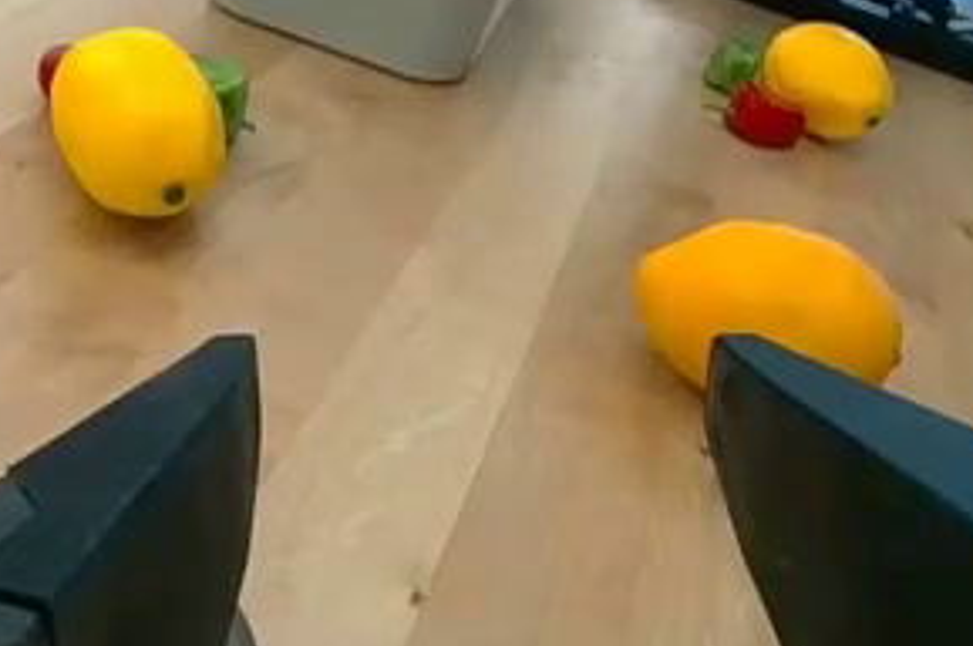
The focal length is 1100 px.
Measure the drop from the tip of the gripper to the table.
The drop is 13.1 cm.

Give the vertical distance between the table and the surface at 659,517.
It's 0.0 cm up.

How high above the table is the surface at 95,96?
It's 3.8 cm up.

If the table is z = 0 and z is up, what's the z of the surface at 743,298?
Its height is 4.1 cm.

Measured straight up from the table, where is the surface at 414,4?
Its height is 3.4 cm.

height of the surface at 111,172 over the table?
Its height is 2.3 cm.

